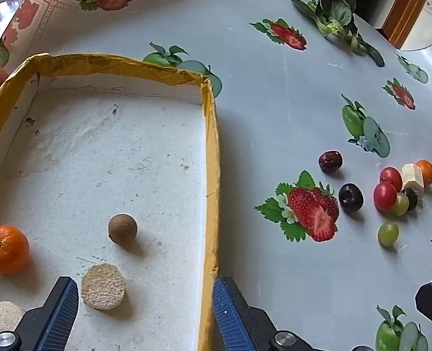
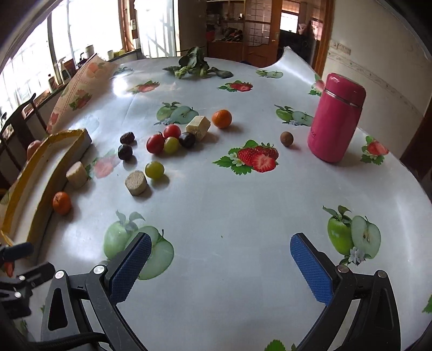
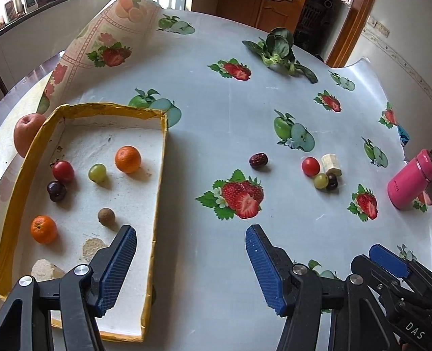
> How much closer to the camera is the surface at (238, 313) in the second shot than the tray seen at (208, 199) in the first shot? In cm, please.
10.0 cm.
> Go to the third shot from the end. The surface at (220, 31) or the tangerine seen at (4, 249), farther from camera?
The surface at (220, 31).
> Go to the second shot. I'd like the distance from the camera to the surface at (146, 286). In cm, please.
~12.6 cm.
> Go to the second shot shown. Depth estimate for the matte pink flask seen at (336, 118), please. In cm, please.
~17.2 cm.
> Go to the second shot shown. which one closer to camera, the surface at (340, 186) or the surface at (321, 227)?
The surface at (321, 227).
